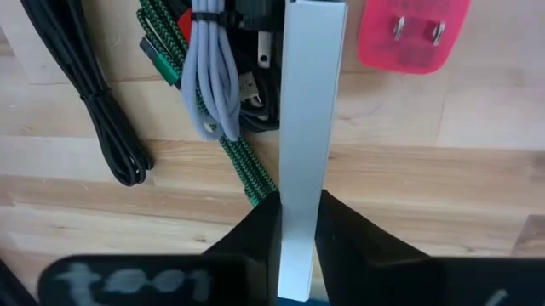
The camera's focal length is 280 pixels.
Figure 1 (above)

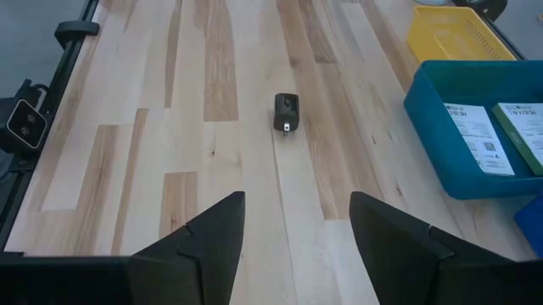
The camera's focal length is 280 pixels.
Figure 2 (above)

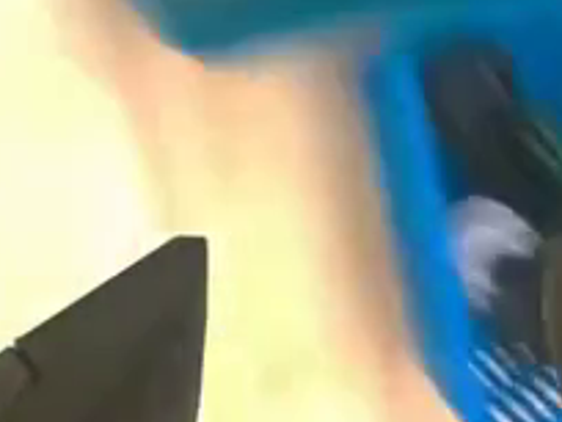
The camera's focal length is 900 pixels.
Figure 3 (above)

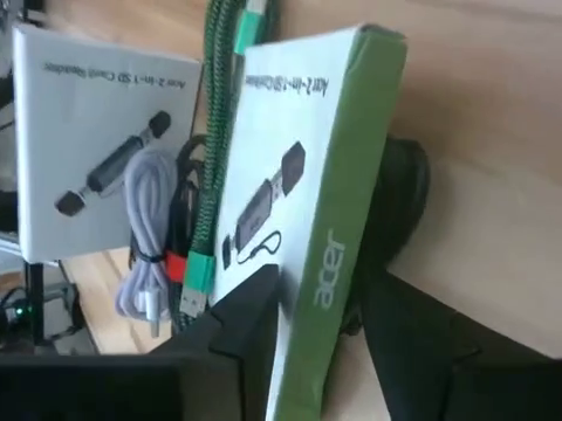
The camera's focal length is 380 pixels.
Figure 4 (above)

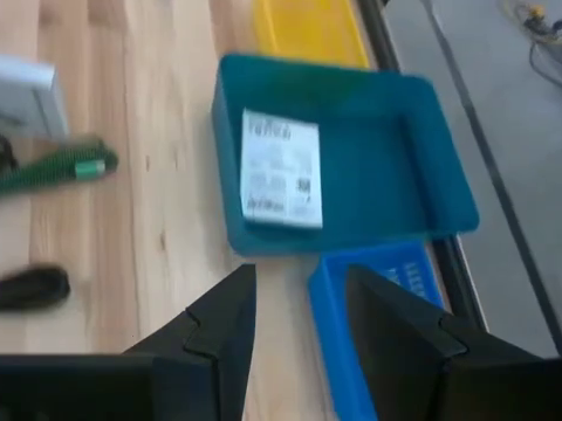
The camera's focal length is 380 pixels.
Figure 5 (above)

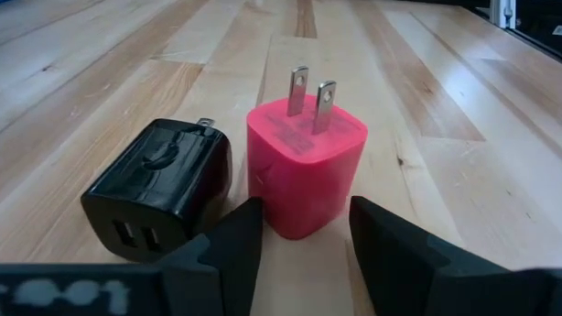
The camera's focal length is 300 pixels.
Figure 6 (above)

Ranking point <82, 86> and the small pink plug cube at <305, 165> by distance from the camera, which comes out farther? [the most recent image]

point <82, 86>

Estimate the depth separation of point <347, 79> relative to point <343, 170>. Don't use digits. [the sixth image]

thirteen centimetres

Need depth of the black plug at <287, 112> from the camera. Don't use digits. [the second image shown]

thirty-five centimetres

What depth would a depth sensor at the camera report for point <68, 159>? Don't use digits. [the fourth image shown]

twenty centimetres

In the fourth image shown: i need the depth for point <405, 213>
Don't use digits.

twelve centimetres

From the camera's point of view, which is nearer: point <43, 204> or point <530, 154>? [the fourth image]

point <530, 154>

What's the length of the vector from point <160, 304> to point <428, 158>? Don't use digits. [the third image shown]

nineteen centimetres

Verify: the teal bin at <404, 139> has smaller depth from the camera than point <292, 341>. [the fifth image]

no

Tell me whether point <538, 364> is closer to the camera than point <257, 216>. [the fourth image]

yes

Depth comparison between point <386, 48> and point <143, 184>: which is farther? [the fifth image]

point <386, 48>

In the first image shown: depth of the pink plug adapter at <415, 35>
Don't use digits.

ten centimetres

